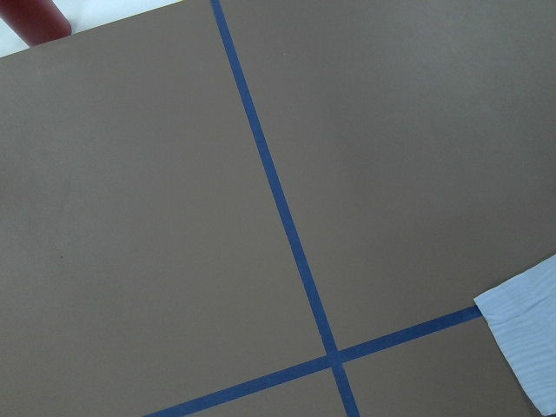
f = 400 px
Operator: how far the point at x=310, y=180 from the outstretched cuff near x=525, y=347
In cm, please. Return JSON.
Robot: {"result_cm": 22.8}
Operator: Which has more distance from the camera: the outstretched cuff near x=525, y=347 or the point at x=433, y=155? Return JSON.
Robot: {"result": "point at x=433, y=155"}
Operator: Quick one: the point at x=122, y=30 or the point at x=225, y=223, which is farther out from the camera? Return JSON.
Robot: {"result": "point at x=122, y=30"}
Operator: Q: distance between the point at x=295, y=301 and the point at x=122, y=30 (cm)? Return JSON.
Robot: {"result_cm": 34.1}
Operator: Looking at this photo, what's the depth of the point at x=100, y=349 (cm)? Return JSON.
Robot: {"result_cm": 35.1}
